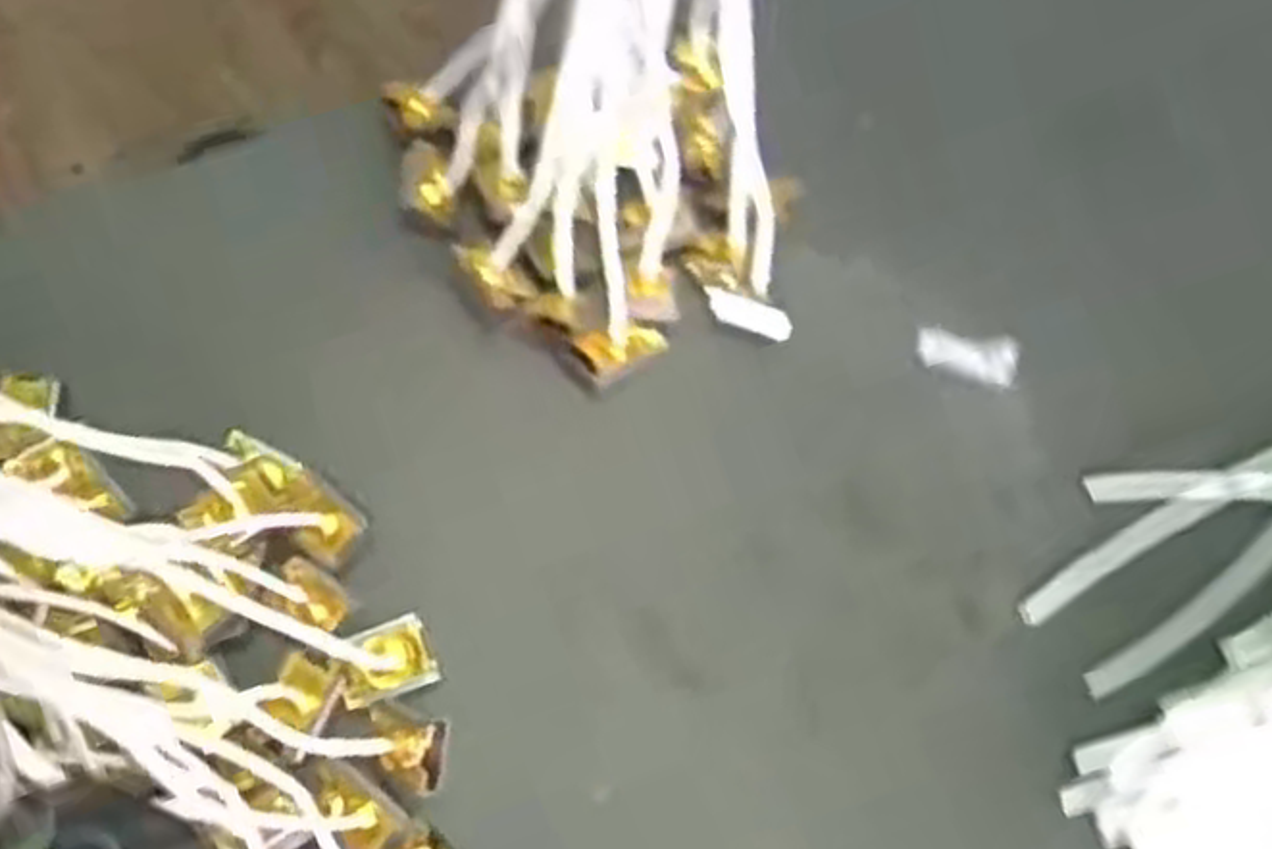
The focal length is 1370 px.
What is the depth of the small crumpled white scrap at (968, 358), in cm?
60.0
